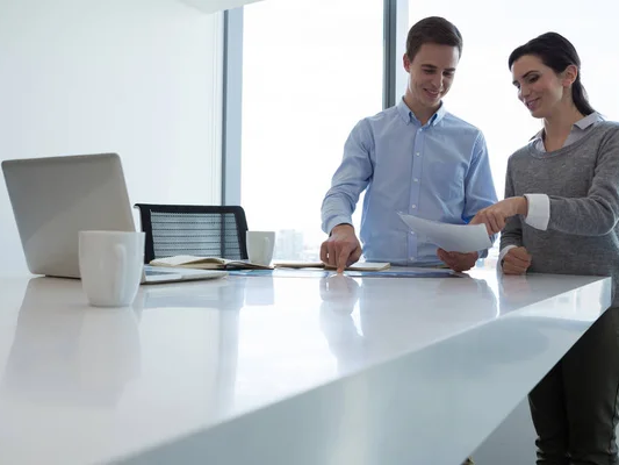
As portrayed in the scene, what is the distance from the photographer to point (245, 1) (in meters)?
4.24

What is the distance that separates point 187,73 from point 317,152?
1.04 metres

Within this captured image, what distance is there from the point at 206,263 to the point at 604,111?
2385 millimetres

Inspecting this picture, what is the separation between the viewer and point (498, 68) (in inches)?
136

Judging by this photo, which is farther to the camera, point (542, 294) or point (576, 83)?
point (576, 83)

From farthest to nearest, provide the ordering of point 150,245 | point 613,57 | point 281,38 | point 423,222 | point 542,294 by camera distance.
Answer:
point 281,38 > point 613,57 > point 150,245 > point 423,222 > point 542,294

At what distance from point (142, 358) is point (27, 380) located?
85 mm

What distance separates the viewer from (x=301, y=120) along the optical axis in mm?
4360

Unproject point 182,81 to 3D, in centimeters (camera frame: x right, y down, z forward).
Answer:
(-85, -101, 427)

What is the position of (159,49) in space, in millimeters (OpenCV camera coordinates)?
(-967, -1181, 4098)

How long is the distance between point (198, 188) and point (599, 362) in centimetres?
315

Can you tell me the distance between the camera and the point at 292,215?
4.36 m

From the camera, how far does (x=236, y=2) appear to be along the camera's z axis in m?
4.29

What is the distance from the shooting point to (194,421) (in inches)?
10.9

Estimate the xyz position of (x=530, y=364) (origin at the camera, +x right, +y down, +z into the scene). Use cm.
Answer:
(29, 17, 82)

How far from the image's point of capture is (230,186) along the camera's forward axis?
4.63m

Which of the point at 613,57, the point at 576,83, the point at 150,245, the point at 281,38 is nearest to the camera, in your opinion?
the point at 576,83

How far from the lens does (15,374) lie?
1.22ft

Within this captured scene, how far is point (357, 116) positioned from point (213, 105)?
1071 mm

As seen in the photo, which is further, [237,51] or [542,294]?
[237,51]

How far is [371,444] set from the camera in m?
0.40

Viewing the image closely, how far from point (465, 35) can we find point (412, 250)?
1.96 m

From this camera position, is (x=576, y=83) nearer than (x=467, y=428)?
No
